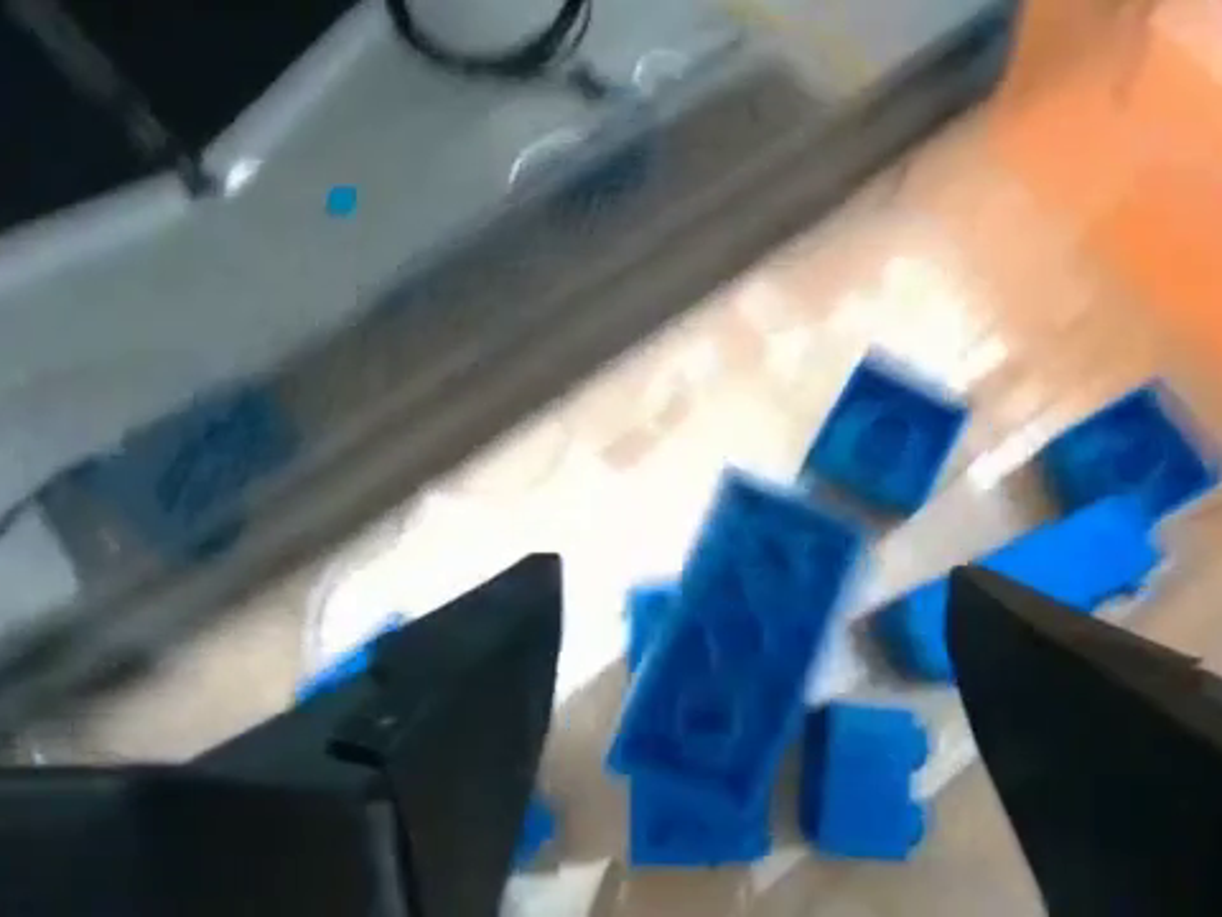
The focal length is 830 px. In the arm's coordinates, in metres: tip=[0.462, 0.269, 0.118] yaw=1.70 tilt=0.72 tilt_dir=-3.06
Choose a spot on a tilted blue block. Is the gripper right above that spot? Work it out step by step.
Tilted blue block: at (739, 648)
Going straight down, the gripper lands at: (720, 681)
Gap right in the image ≈ 0.004 m
Gap up in the image ≈ 0.008 m
Image right, in the arm's axes = (cos(yaw), sin(yaw)) = (cos(1.70), sin(1.70)) = (-0.129, 0.992)
Image up, in the arm's axes = (-sin(yaw), cos(yaw)) = (-0.992, -0.129)
Move = gap right × image right + gap up × image up = 0.004 × (-0.129, 0.992) + 0.008 × (-0.992, -0.129) = (-0.008, 0.003) m
New position = tip + move = (0.462, 0.269) + (-0.008, 0.003) = (0.454, 0.272) m
Length of the move = √((-0.008)² + 0.003²) = 0.009 m
Lined up (within 0.02 m)? 0.009 < 0.02, so yes
